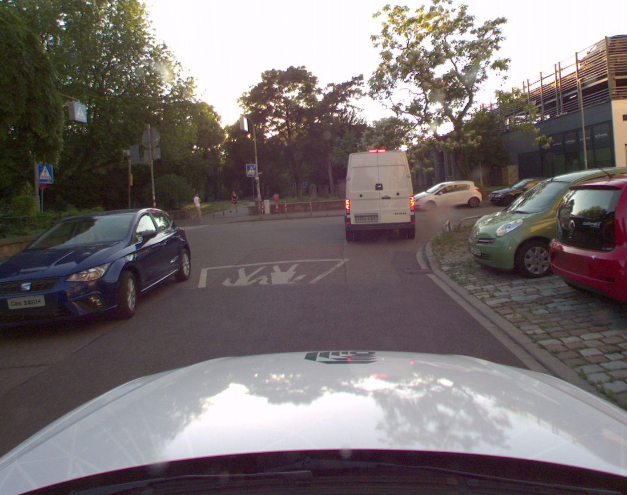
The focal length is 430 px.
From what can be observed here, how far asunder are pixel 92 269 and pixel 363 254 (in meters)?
6.60

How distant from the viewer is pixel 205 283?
8.00m

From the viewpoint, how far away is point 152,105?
28.4 meters

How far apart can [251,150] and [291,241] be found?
32.3 meters

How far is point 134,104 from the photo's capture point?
110ft

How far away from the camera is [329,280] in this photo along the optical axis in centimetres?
779

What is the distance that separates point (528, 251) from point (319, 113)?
43.6 m

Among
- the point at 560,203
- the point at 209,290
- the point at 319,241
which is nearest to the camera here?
the point at 560,203

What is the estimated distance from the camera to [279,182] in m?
77.1

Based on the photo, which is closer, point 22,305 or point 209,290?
point 22,305

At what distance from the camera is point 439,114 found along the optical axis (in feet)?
80.4

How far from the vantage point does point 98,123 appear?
111 ft

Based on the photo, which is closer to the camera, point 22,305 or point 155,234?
point 22,305

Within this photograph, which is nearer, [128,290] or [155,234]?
[128,290]

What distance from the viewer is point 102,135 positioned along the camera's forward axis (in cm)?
2861

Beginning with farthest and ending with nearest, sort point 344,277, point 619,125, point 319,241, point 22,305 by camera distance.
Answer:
point 619,125, point 319,241, point 344,277, point 22,305

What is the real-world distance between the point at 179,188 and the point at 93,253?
26.4 metres

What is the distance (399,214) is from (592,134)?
78.7 feet

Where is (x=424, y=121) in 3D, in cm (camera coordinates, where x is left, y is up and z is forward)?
(-667, 737, 2465)

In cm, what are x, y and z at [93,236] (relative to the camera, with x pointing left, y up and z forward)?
(363, 21, 742)

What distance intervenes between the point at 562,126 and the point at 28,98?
33.7m

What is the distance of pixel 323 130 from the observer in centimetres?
4480

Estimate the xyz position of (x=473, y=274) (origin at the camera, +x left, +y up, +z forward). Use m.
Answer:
(-2.78, -0.45, 7.41)
